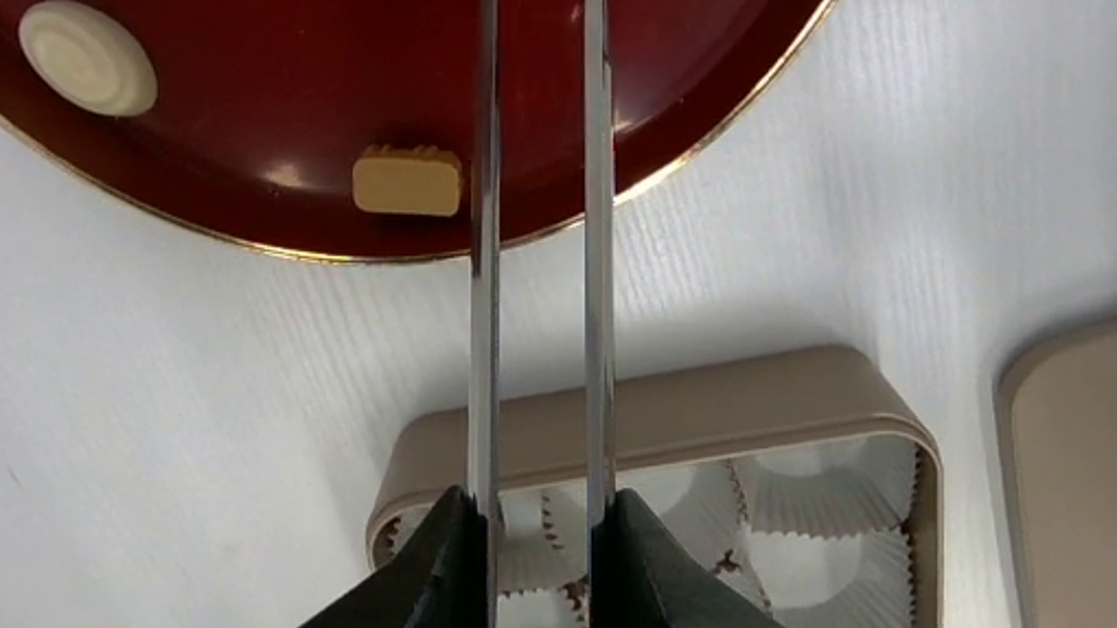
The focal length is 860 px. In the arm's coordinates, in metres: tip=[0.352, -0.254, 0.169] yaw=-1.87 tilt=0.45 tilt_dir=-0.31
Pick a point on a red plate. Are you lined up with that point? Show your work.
Red plate: at (298, 3)
Spot straight below the gripper: (542, 264)
Offset right in the picture ≈ -0.072 m
Offset up in the picture ≈ 0.080 m
Picture right, in the arm's axes = (cos(yaw), sin(yaw)) = (cos(-1.87), sin(-1.87)) = (-0.295, -0.956)
Picture up, in the arm's axes = (-sin(yaw), cos(yaw)) = (0.956, -0.295)
Move = offset right · picture right + offset up · picture up = -0.072 · (-0.295, -0.956) + 0.080 · (0.956, -0.295) = (0.098, 0.045) m
New position = tip + move = (0.352, -0.254) + (0.098, 0.045) = (0.450, -0.209) m
Distance to move = √(0.098² + 0.045²) = 0.108 m
Lined up (within 0.02 m)? 0.108 ≥ 0.02, so no
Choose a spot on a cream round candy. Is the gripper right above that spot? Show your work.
Cream round candy: at (84, 55)
Spot straight below the gripper: (542, 264)
Offset right in the picture ≈ -0.133 m
Offset up in the picture ≈ 0.067 m
Picture right, in the arm's axes = (cos(yaw), sin(yaw)) = (cos(-1.87), sin(-1.87)) = (-0.295, -0.956)
Picture up, in the arm's axes = (-sin(yaw), cos(yaw)) = (0.956, -0.295)
Move = offset right · picture right + offset up · picture up = -0.133 · (-0.295, -0.956) + 0.067 · (0.956, -0.295) = (0.103, 0.107) m
New position = tip + move = (0.352, -0.254) + (0.103, 0.107) = (0.455, -0.147) m
Distance to move = √(0.103² + 0.107²) = 0.149 m
Lined up (within 0.02 m)? 0.149 ≥ 0.02, so no
